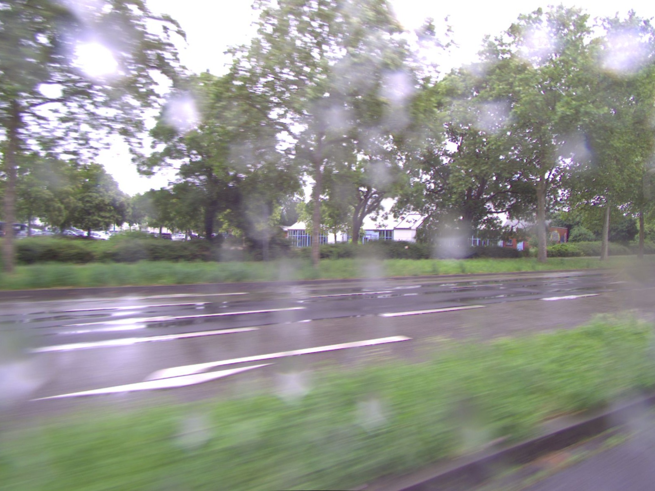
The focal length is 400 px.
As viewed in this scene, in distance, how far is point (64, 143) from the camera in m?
16.6

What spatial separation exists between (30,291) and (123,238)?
42.8 ft

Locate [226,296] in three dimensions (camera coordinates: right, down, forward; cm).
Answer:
(-365, 177, 1446)

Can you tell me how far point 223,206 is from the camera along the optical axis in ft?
78.0

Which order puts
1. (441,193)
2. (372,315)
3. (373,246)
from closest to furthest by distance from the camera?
(372,315), (373,246), (441,193)

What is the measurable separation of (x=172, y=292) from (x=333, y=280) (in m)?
6.24

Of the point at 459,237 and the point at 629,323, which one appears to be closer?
the point at 629,323

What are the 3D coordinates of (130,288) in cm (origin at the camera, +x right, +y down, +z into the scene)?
(-622, 131, 1262)

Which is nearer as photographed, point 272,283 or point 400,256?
point 272,283

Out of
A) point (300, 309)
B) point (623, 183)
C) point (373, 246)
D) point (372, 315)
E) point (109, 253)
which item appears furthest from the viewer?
point (623, 183)

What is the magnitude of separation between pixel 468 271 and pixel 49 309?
18269mm

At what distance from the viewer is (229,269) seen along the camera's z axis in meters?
14.6

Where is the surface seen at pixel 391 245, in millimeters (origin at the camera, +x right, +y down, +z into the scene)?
(5061, -25, 32263)

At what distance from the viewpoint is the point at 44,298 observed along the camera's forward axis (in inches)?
450

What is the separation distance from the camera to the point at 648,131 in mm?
5504

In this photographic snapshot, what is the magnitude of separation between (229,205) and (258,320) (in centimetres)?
1721

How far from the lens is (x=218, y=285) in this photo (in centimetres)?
1407

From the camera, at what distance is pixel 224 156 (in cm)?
1768

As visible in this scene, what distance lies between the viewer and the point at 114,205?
161 feet

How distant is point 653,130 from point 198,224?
30.2 meters

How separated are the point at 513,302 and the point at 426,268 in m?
9.77

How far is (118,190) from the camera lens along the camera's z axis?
163ft

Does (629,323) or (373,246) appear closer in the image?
(629,323)
